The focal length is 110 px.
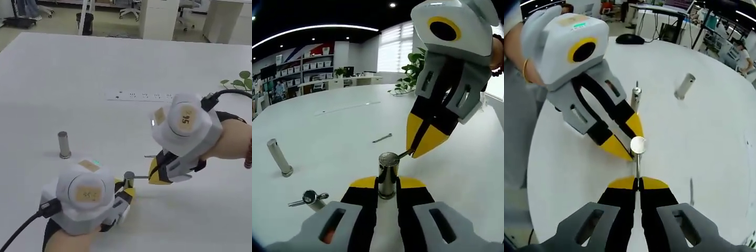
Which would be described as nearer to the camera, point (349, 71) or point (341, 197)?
point (341, 197)

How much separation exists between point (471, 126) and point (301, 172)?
52.7 cm

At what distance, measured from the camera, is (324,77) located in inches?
166.03

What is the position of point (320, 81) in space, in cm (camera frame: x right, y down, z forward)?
(-164.9, -125.7, 267.9)

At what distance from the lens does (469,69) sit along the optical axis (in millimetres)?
70

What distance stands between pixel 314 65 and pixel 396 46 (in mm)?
3464

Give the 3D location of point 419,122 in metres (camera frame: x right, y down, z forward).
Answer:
(0.044, -0.004, 0.113)

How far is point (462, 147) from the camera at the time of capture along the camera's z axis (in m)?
0.21

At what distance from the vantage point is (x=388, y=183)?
10.8cm

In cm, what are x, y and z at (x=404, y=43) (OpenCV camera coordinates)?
(75.7, -252.4, 262.2)

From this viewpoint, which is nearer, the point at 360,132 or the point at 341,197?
the point at 341,197

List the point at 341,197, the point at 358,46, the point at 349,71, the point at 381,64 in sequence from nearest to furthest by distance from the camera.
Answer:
1. the point at 341,197
2. the point at 349,71
3. the point at 381,64
4. the point at 358,46

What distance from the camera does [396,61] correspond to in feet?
10.33

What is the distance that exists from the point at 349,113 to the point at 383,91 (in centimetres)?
48.9

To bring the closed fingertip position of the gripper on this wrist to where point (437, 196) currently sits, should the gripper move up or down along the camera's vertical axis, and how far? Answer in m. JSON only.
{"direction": "down", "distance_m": 0.037}

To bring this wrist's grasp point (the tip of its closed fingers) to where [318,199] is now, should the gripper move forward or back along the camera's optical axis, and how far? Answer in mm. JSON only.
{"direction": "back", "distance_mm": 52}

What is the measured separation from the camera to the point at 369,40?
13.058 ft

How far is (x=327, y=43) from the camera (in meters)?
3.69

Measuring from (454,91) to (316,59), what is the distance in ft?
17.88

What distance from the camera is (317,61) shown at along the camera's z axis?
12.401ft

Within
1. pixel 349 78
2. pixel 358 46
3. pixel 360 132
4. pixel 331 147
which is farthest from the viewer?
pixel 358 46

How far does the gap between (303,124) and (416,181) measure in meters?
0.35

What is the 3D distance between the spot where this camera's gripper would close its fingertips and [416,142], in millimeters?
53

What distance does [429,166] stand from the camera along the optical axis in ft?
0.55

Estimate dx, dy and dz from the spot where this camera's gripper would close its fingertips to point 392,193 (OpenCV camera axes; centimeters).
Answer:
(0.6, 2.2, 0.4)

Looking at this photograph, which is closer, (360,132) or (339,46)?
(360,132)

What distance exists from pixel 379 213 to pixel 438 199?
81 millimetres
